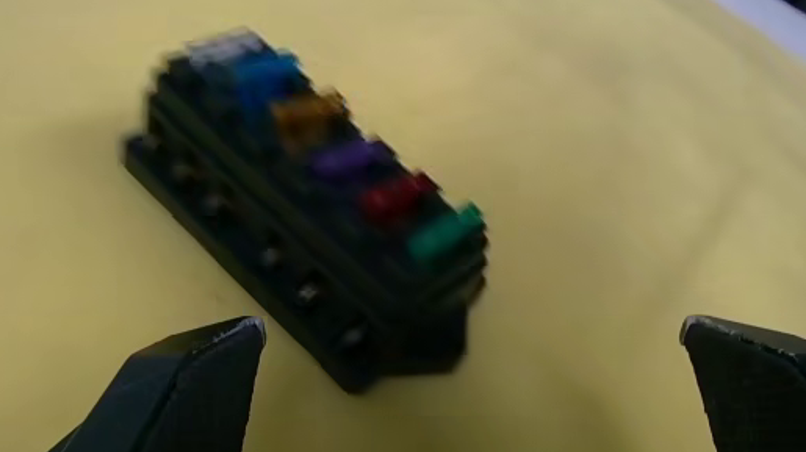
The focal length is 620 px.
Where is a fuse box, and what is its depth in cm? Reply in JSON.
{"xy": [309, 236], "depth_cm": 15.3}
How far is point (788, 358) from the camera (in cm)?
7.5
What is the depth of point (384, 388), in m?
0.16
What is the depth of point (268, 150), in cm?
15.6
